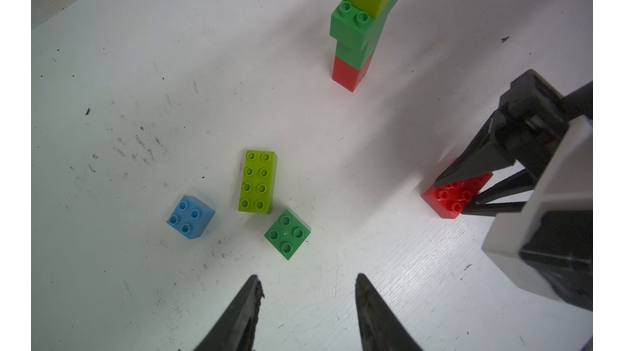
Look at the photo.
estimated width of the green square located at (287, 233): 1.2 inches
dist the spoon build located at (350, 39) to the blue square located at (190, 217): 8.6 inches
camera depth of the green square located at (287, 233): 7.2 inches
